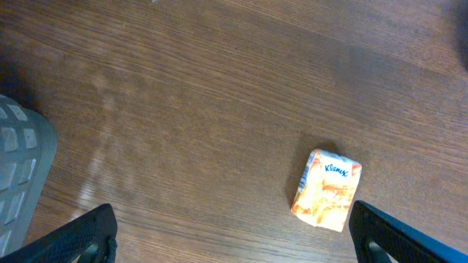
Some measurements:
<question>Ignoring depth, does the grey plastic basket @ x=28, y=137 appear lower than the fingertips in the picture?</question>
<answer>no</answer>
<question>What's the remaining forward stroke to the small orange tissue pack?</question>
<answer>roughly 13.2 cm</answer>
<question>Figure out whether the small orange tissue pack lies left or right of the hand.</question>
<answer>right</answer>
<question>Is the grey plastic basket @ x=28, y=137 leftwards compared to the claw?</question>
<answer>yes</answer>
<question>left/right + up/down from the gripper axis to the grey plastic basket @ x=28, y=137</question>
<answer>left 17.8 cm; down 2.2 cm</answer>
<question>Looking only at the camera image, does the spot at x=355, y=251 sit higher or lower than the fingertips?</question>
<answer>lower</answer>
